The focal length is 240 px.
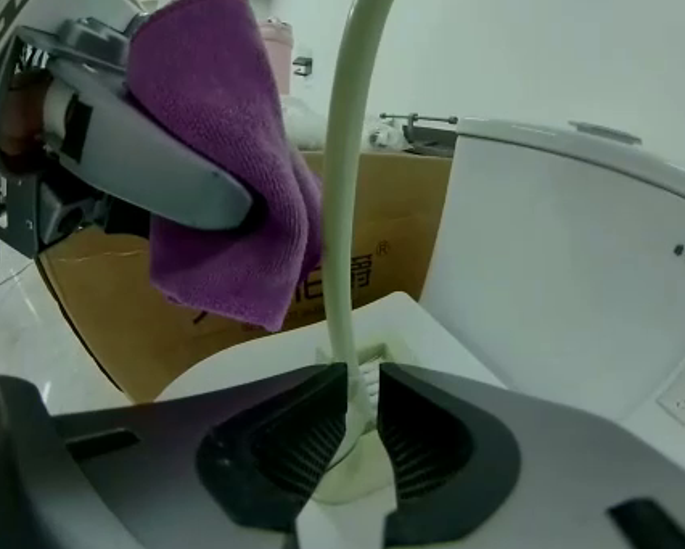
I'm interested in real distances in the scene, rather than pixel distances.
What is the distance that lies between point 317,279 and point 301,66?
66.21 inches

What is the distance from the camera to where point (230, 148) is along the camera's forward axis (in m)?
0.068

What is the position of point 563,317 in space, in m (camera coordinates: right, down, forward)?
(0.242, 0.055, 0.208)

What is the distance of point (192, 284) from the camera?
0.100 metres

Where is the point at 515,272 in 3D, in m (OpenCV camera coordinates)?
(0.211, 0.003, 0.257)

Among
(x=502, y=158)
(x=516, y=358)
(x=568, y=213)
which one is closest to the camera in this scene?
(x=568, y=213)

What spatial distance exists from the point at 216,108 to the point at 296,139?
0.307m

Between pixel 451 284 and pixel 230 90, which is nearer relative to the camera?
pixel 230 90

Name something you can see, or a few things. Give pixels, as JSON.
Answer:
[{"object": "toilet cistern", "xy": [597, 269]}]

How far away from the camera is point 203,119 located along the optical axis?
6.1 cm

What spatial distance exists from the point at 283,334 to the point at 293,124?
0.311 m

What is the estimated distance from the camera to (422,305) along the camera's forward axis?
1.453 feet

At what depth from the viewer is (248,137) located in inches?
2.69

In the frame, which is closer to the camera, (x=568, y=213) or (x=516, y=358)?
(x=568, y=213)

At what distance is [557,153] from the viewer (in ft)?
0.575

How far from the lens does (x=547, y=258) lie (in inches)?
8.49

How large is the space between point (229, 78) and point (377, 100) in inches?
36.47

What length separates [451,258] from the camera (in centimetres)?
35.4
